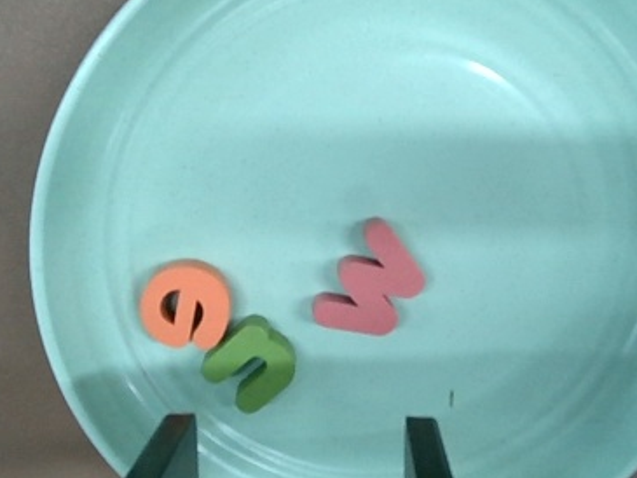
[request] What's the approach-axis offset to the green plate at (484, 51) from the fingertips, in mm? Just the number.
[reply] 41
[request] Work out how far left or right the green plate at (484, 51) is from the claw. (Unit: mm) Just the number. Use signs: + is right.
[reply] 50
